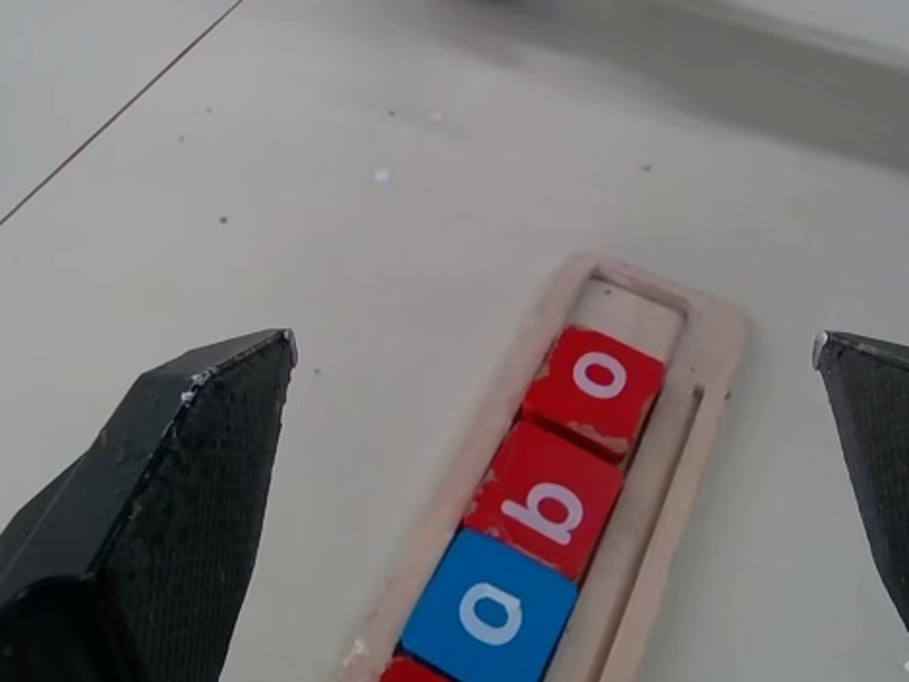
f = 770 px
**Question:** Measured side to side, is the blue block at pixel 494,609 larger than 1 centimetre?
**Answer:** Yes

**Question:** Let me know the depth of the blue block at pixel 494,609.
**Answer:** 17.0 centimetres

